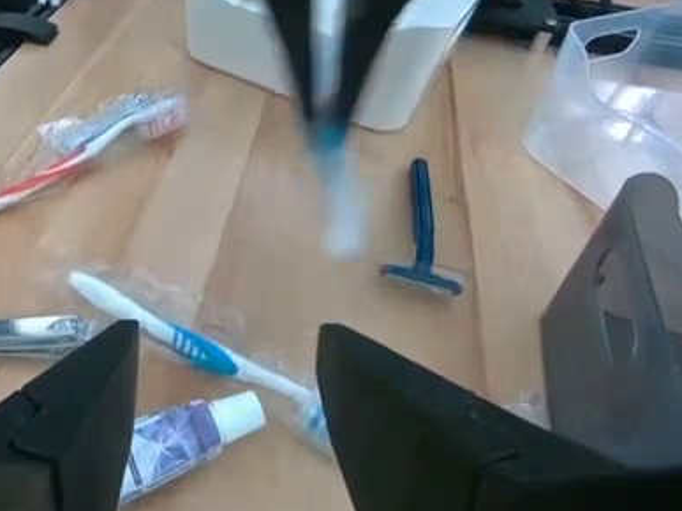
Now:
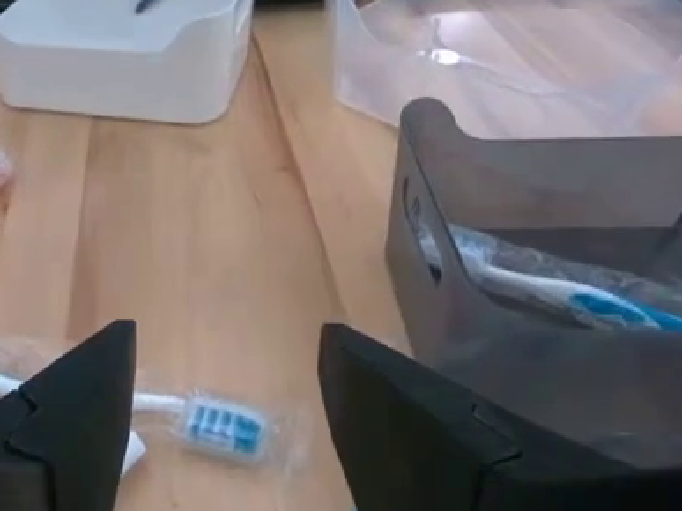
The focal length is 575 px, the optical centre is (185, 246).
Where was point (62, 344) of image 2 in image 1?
[198, 301]
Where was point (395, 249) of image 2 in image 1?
[558, 320]
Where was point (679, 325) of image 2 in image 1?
out of view
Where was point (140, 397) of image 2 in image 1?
[271, 377]
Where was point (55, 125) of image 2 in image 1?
[233, 90]
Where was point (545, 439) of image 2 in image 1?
on the gripper
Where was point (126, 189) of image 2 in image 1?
[289, 171]
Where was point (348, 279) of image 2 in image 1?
[495, 331]
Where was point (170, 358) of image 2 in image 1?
[299, 347]
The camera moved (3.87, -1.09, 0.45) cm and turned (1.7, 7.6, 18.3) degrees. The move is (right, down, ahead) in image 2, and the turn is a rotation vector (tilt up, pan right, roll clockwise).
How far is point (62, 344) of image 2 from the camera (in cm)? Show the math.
Same point in image 1: (198, 301)
Lens distortion: small
With the camera's turn undone = (198, 301) rotated by (-1.7, -7.6, -18.3) degrees = (142, 323)
Parallax in x = 142 − 62 = 80 px
Pixels from centre = 142 − 185 = -43 px
Depth = (focal length × move right − pixels from centre × move ahead) ÷ parallax = (575 × 3.87 − (-43) × 0.45) ÷ 80 = (2225.25 − (-19.35)) ÷ 80 = 2244.6 ÷ 80 = 28.1 cm
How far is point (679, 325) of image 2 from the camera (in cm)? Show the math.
Same point in image 1: out of view, so can't triangulate
Estimated depth ≈ 24.8 cm
